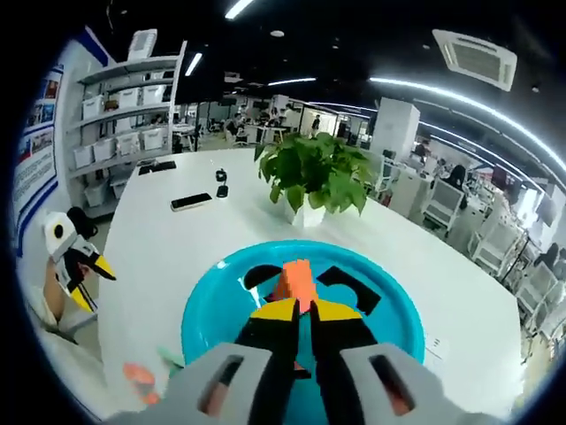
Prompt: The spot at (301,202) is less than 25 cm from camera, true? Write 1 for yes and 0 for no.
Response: 0

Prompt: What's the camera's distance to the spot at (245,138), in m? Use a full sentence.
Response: Measured from the camera, the spot at (245,138) is 5.959 m away.

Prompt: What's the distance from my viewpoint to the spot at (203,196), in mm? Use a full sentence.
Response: The spot at (203,196) lies at roughly 666 mm from the camera.

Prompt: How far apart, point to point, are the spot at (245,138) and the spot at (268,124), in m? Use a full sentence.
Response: The Euclidean distance from the spot at (245,138) to the spot at (268,124) measures 0.951 m.

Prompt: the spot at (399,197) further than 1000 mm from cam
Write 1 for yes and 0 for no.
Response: 1

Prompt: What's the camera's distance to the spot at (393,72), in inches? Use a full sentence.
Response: Seen from the camera, the spot at (393,72) lies at a depth of 94.6 in.

